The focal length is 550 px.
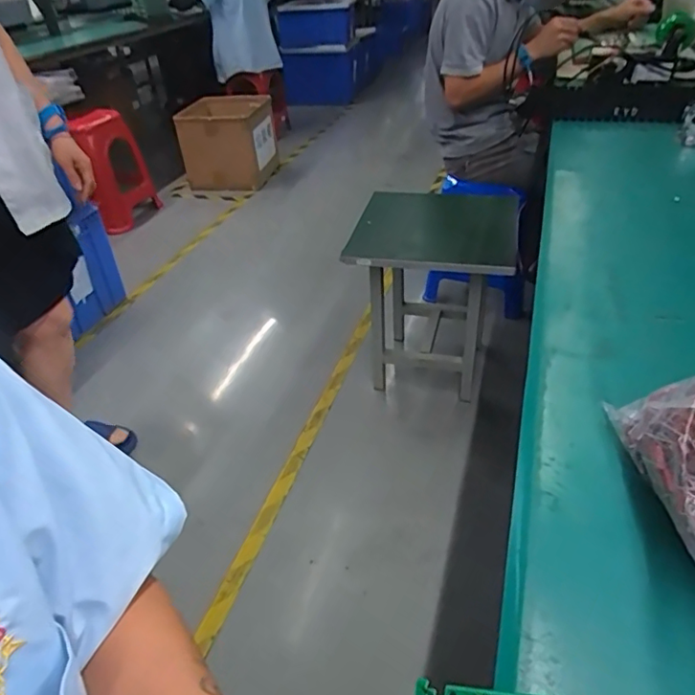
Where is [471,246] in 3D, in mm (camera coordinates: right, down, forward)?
(282, -230, 1264)

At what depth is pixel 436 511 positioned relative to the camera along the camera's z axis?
51.00 inches

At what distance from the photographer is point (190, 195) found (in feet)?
9.04

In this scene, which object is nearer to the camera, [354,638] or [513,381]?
[354,638]

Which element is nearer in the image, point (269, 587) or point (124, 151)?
point (269, 587)

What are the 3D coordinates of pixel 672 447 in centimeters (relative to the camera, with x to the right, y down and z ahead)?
(20.6, 6.3, 35.1)

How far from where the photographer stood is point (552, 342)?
1.759ft

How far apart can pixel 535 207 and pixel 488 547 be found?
94.1 cm

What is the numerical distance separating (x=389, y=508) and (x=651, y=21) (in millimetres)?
1390

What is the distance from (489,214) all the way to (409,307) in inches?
18.15

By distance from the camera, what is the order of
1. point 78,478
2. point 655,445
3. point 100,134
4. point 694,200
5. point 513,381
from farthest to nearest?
point 100,134 → point 513,381 → point 694,200 → point 655,445 → point 78,478

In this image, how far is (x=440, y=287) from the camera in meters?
1.83

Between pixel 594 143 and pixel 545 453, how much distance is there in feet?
2.62

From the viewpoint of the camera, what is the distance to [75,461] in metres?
0.33

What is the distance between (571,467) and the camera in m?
0.42

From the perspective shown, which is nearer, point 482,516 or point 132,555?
point 132,555

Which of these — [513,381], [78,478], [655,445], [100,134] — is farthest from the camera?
[100,134]

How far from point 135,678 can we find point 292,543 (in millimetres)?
926

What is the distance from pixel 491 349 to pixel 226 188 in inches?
63.85

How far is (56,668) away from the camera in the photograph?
283mm

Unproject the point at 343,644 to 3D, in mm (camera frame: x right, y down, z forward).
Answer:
(-8, 557, 1039)

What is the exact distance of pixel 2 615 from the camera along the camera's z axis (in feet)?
0.85

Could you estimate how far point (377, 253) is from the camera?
128.8 centimetres
